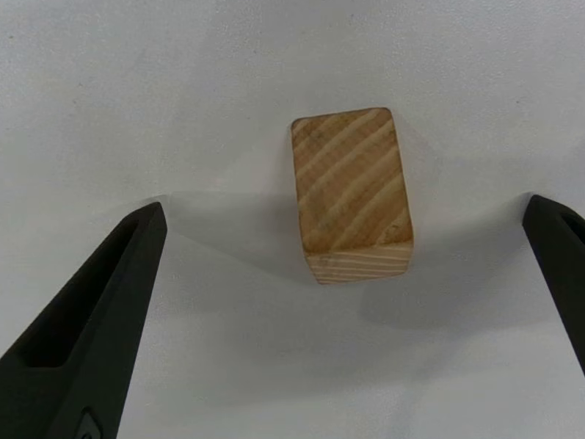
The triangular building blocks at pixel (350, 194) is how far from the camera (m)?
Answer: 0.107m
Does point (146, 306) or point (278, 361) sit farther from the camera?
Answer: point (278, 361)
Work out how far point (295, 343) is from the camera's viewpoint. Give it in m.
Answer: 0.148m
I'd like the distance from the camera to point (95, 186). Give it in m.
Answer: 0.129m
